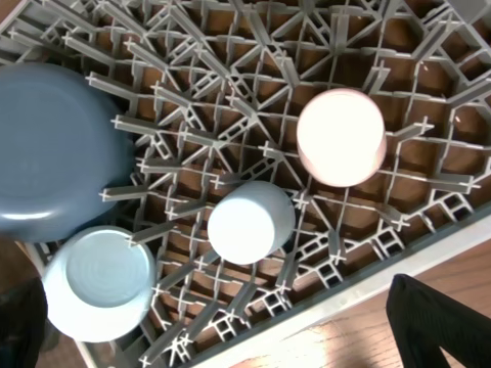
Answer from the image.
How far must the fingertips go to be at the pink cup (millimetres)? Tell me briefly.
I estimate 175 mm.

